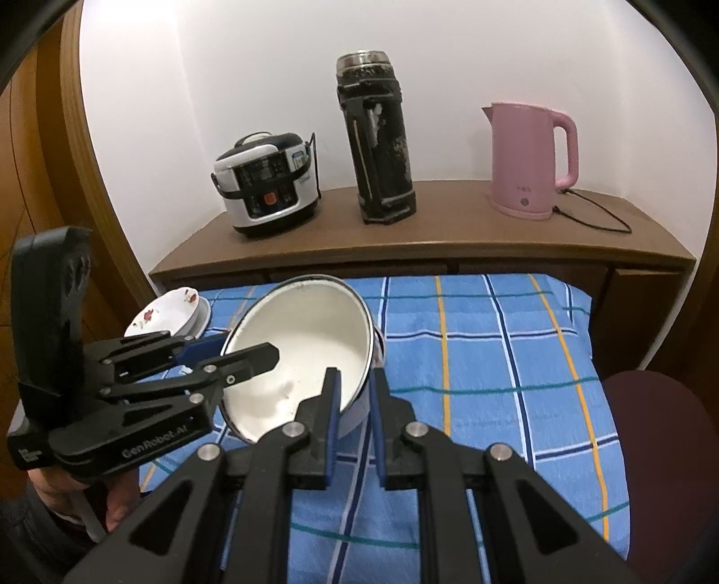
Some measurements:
Which one is deeper in the image, pixel (202, 398) or pixel (471, 451)? Pixel (202, 398).
Which one is deeper in the image, pixel (179, 507) or pixel (561, 421)? Pixel (561, 421).
Which one is deeper in the image, pixel (420, 321) or pixel (328, 491)? Pixel (420, 321).
Checking: how far is pixel (202, 398) from pixel (420, 321)? 11.2 in.
I'd like the distance from the camera to pixel (324, 99). 23.3 in.
What's the spatial distance between pixel (471, 451) and pixel (324, 99)? 31.8 in.
How distant is pixel (561, 421) from pixel (328, 491)? 9.3 in.
